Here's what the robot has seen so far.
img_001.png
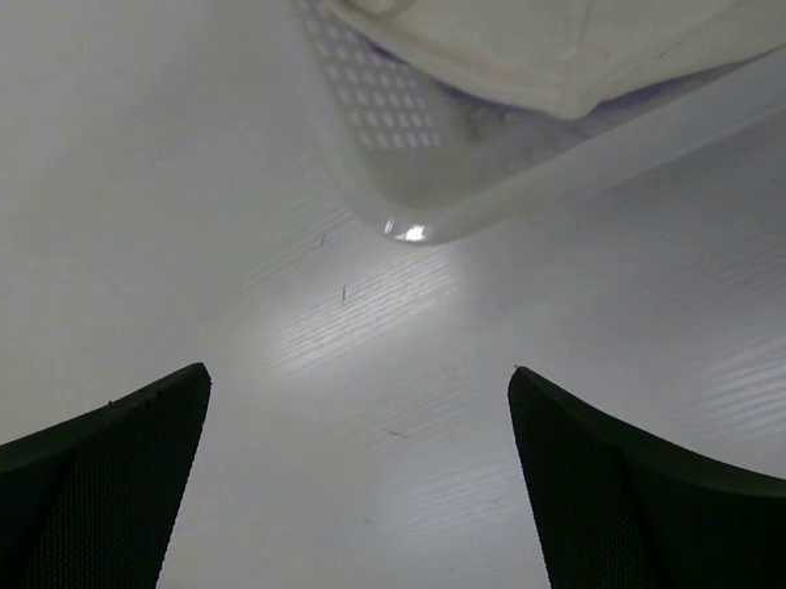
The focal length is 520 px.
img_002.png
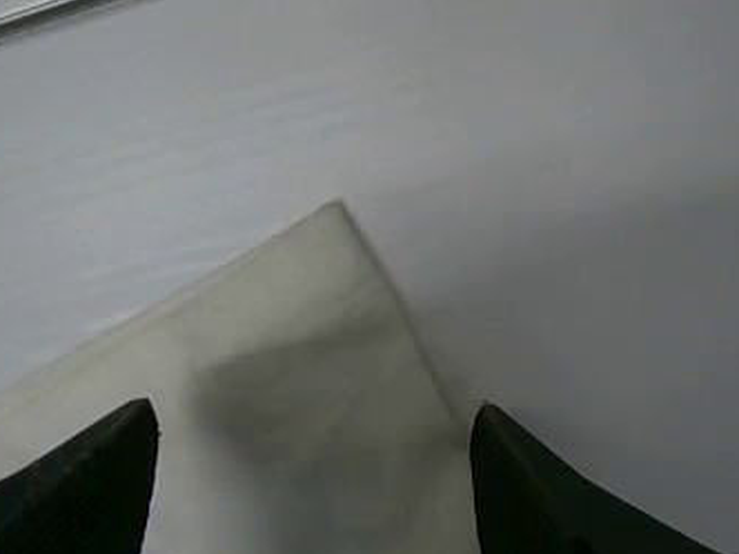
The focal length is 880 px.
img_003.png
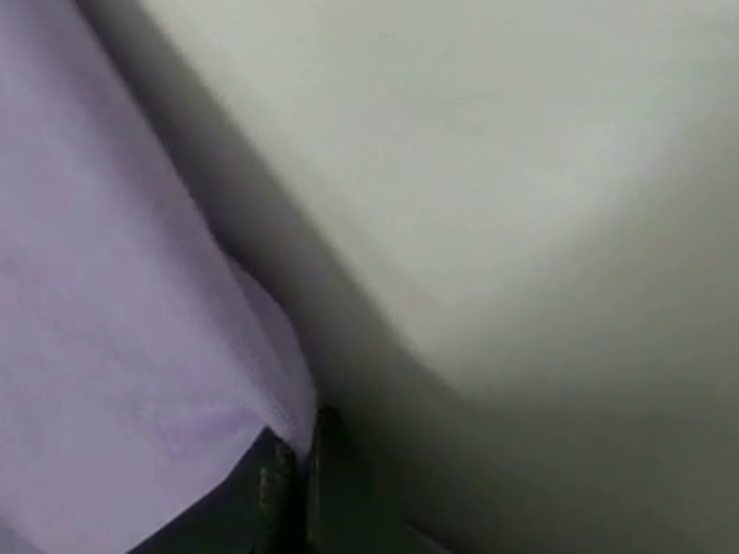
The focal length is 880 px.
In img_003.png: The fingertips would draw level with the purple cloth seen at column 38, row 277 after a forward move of 1.5in.
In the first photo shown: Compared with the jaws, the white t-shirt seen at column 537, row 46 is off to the right.
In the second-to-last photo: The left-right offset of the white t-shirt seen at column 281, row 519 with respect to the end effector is 0.2in to the left.
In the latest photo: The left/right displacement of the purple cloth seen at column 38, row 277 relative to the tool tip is 2.2in to the left.
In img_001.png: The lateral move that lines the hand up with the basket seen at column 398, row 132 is 0.6in to the right.
